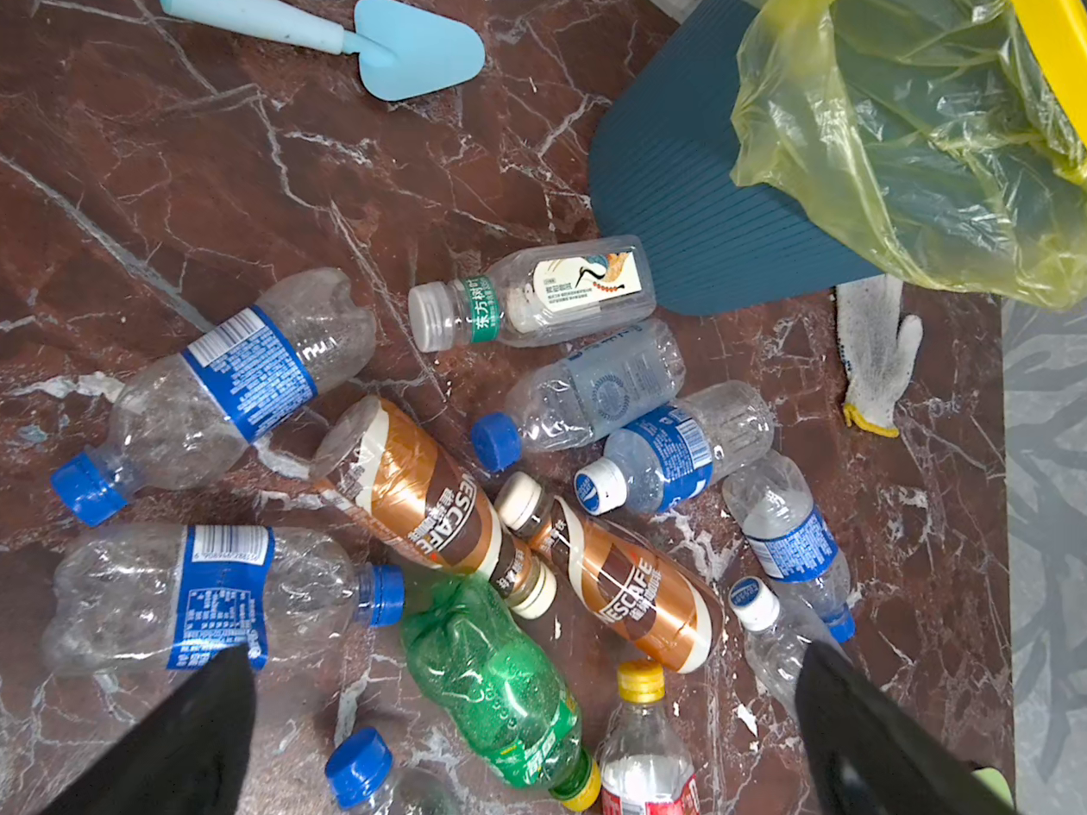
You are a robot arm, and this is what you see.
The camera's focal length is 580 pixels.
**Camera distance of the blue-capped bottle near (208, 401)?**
That's 27.4cm.

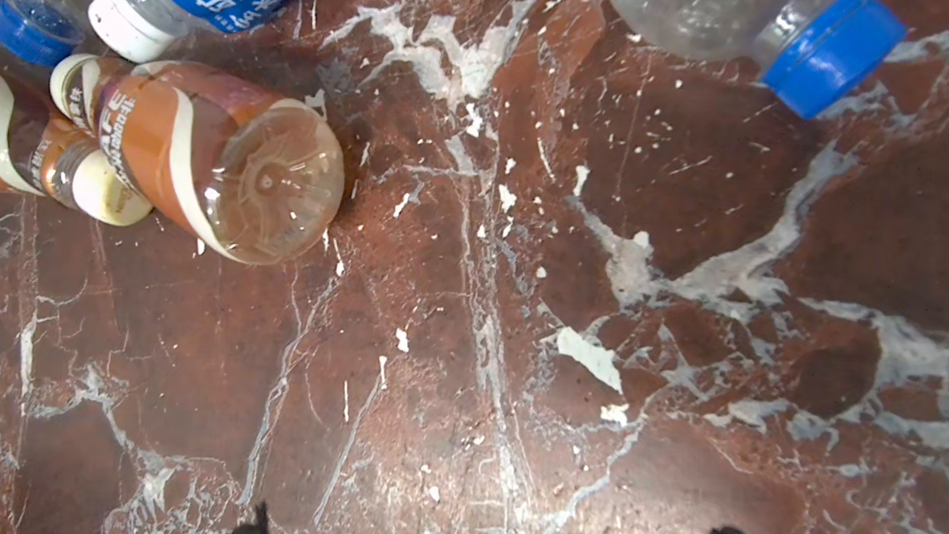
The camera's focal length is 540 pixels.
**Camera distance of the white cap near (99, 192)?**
That's 24.4cm.

